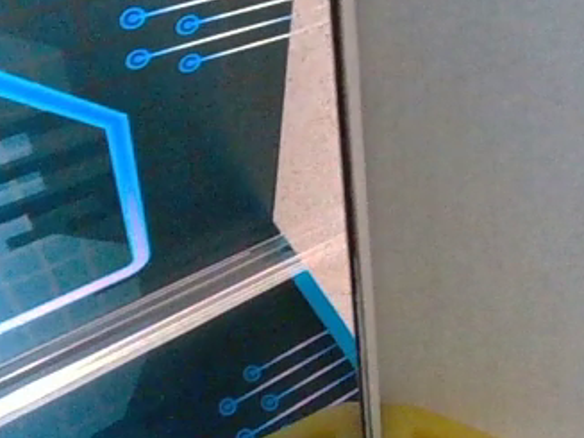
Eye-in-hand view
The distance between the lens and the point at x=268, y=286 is 81 cm.
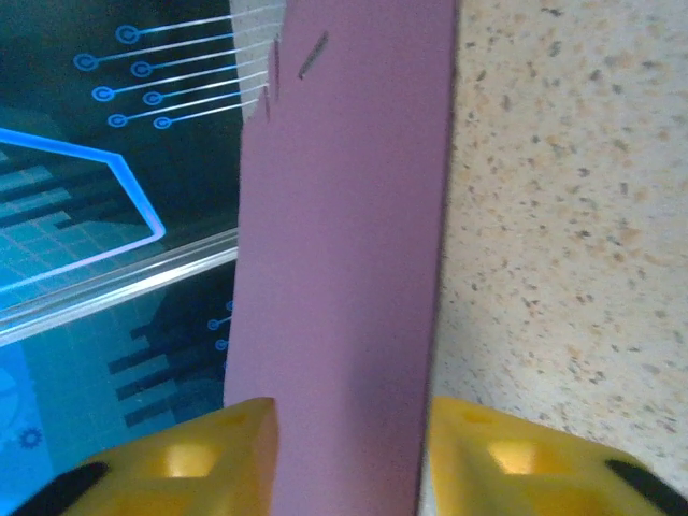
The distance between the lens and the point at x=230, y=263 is 74 cm.
